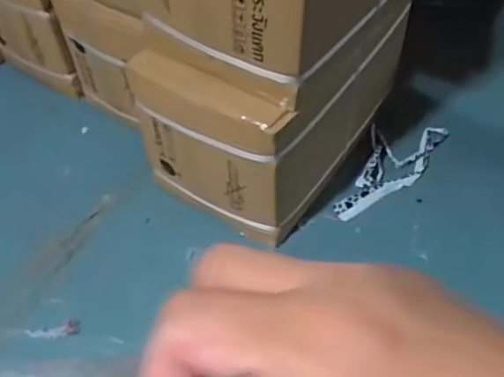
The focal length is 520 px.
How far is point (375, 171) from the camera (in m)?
0.996
